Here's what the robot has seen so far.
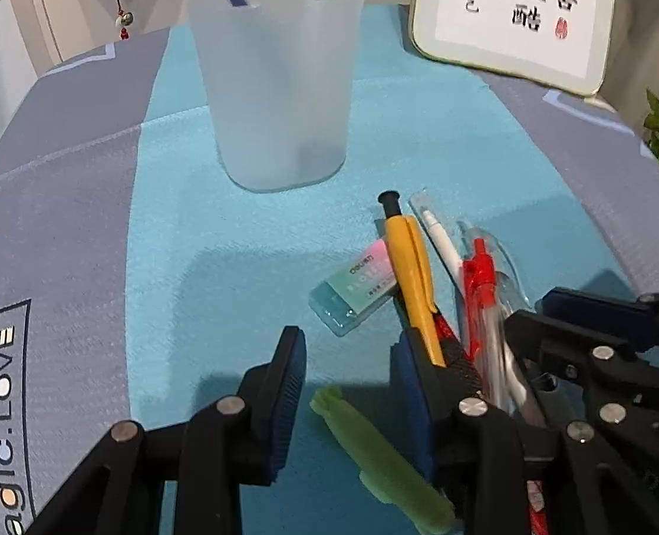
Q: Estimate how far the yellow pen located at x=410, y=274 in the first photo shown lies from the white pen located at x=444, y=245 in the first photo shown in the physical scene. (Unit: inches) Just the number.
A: 1.3
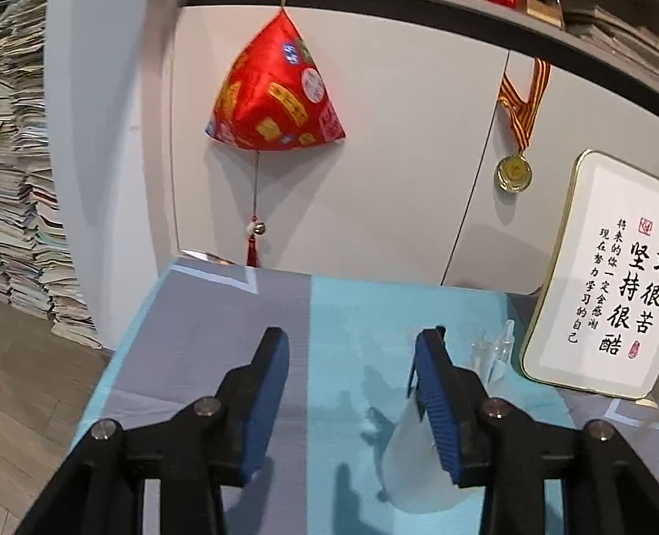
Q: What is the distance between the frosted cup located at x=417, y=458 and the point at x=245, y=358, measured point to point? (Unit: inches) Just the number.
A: 7.1
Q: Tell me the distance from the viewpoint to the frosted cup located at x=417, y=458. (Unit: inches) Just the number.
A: 7.1
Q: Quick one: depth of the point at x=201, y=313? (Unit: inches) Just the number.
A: 13.6
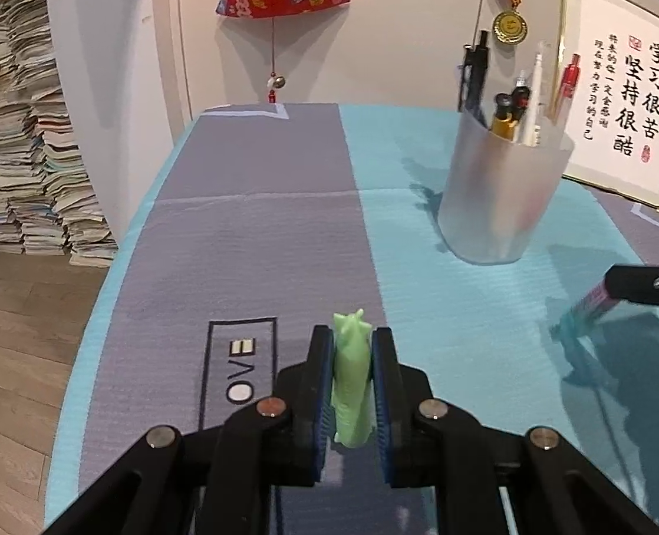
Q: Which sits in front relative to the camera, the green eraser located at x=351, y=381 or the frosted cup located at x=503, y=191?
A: green eraser
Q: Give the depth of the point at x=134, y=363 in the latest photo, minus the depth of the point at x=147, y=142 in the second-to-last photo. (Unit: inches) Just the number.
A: -12.8
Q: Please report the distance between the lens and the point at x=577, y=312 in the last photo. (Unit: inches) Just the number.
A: 7.1
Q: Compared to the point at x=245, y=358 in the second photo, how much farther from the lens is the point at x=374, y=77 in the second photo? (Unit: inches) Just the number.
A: 6.4
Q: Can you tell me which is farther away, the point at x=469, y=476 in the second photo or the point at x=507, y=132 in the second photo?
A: point at x=507, y=132 in the second photo
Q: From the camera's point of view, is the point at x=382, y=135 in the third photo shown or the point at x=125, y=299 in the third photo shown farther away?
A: point at x=382, y=135 in the third photo shown
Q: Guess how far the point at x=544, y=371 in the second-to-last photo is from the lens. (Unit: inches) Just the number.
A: 12.1
